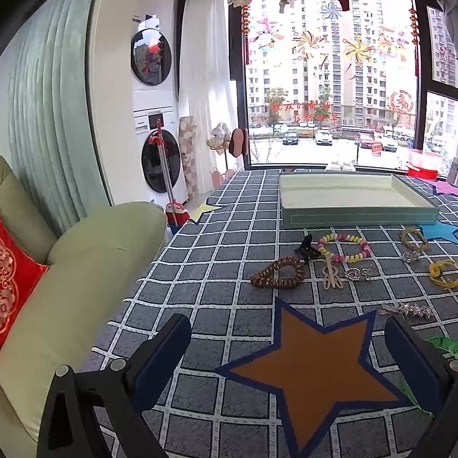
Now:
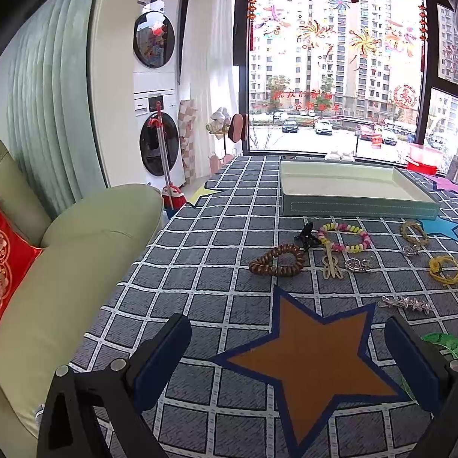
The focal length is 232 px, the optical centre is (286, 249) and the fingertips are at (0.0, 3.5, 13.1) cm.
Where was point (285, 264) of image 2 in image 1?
[286, 276]
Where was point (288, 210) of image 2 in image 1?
[288, 223]
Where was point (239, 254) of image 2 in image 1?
[241, 268]
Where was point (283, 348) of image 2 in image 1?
[285, 358]
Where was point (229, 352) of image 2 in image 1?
[232, 363]
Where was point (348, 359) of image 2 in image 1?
[349, 367]
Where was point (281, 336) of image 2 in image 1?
[282, 346]
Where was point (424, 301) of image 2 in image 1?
[425, 306]
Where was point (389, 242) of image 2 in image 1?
[389, 249]
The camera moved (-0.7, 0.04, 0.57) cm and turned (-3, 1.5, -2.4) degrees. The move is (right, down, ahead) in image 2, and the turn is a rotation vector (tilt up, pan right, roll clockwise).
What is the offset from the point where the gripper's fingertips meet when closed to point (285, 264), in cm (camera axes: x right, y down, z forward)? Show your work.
In image 1: (286, 276)
Lens distortion: small
Without the rotation = (286, 276) rotated by (3, -1.5, 2.4) degrees = (279, 264)
Disparity in x = 279 − 285 = -6 px, too small to triangulate
Estimated depth ≈ 26.5 cm
Right of the camera = (x − centre x) × depth / focal length = (285 − 286) × 26.5 / 232 = -0.1 cm
Down from the camera = (y − centre y) × depth / focal length = (264 − 249) × 26.5 / 232 = 1.7 cm
From the fingertips = (right, down, depth) − fingertips = (-0.1, 1.7, 26.5) − (0.0, 3.5, 13.1) = (-0.1, -1.8, 13.4) cm
Is that point where the fingertips would close? no
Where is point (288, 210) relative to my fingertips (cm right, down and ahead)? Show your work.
In image 1: (288, 223)
Lens distortion: small
Without the rotation = (288, 223) rotated by (3, -1.5, 2.4) degrees = (283, 211)
Disparity in x = 283 − 288 = -5 px, too small to triangulate
Estimated depth ≈ 35.1 cm
Right of the camera = (x − centre x) × depth / focal length = (288 − 286) × 35.1 / 232 = 0.3 cm
Down from the camera = (y − centre y) × depth / focal length = (210 − 249) × 35.1 / 232 = -5.9 cm
From the fingertips = (right, down, depth) − fingertips = (0.3, -5.9, 35.1) − (0.0, 3.5, 13.1) = (0.3, -9.4, 22.0) cm
Is that point where the fingertips would close? no
